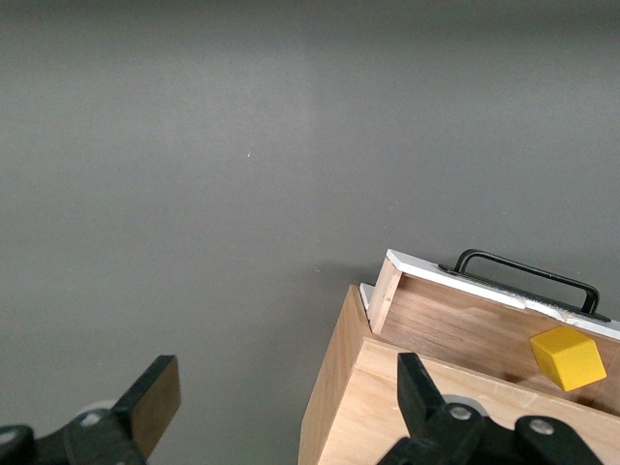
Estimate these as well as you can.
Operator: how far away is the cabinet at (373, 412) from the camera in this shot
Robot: approx. 15.5 inches
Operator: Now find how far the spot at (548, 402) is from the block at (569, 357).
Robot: approx. 2.3 inches
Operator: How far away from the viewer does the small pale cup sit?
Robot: no small pale cup visible
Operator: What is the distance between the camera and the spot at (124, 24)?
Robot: approx. 21.3 inches
